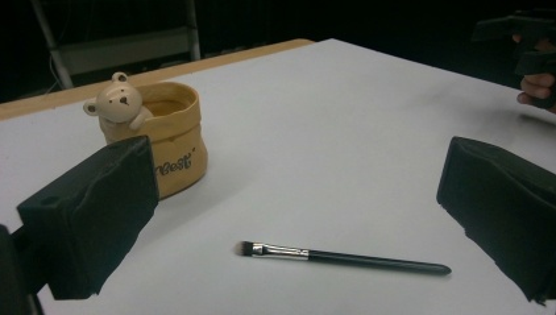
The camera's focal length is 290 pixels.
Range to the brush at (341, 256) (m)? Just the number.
0.208

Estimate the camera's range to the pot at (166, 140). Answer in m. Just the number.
0.218

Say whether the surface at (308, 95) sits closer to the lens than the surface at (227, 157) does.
No.

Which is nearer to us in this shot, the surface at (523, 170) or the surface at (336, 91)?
surface at (523, 170)

